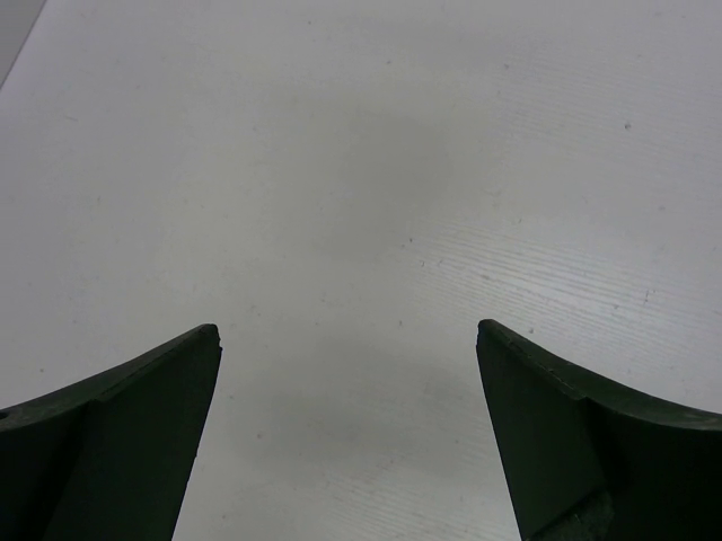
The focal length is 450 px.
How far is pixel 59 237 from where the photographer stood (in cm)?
37.3

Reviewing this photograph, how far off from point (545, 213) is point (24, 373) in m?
0.427

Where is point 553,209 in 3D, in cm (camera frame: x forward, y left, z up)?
(30.0, -12.9, 4.4)

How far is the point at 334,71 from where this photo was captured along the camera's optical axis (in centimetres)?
34.3

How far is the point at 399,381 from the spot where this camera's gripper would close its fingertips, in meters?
0.170

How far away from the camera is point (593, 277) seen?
291 mm

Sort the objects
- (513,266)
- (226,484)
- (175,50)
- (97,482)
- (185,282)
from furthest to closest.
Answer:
1. (175,50)
2. (185,282)
3. (226,484)
4. (513,266)
5. (97,482)

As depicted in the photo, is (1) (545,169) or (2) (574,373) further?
(1) (545,169)

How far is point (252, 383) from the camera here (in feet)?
1.070

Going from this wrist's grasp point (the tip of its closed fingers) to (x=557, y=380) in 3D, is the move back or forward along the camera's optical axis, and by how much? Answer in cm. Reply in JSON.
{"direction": "back", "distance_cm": 5.8}

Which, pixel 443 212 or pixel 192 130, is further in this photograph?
pixel 192 130

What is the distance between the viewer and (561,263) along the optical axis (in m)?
0.296

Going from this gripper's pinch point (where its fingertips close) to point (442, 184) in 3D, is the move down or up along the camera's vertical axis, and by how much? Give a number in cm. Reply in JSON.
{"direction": "up", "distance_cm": 8.3}

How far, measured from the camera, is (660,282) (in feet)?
0.928

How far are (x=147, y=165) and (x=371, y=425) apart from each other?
10.77 inches

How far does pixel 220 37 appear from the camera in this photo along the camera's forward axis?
366mm

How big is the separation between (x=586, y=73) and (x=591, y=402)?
302mm

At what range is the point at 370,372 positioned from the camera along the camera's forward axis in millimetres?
311

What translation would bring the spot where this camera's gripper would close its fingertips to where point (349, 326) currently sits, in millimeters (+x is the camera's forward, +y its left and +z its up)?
(169, 5, -18)

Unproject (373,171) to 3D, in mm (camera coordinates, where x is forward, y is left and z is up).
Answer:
(327, -8, 75)

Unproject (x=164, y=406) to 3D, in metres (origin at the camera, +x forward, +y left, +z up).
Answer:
(0.107, 0.048, -0.032)

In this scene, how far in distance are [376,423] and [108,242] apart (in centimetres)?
25.9

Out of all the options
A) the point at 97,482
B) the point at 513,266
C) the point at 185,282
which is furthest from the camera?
the point at 185,282

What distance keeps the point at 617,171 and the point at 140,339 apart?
1.210 ft

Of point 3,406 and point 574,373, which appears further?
point 3,406

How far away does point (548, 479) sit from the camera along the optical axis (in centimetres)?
9.3

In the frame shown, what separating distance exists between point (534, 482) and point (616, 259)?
0.769ft
